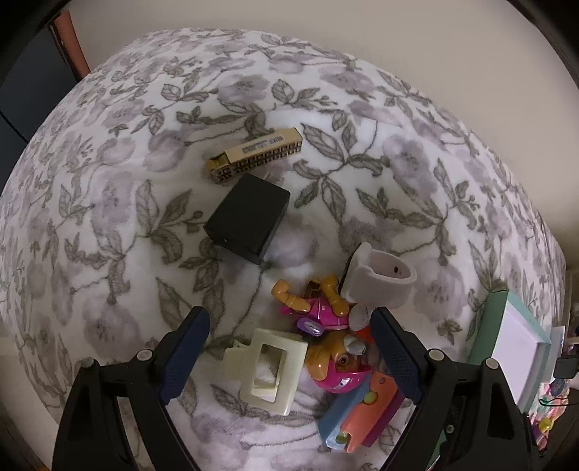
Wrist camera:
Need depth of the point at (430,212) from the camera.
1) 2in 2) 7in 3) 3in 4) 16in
2
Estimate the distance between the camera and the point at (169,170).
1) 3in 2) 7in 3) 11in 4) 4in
2
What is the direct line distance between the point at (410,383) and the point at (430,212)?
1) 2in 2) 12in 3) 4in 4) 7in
4
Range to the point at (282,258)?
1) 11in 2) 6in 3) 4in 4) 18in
2
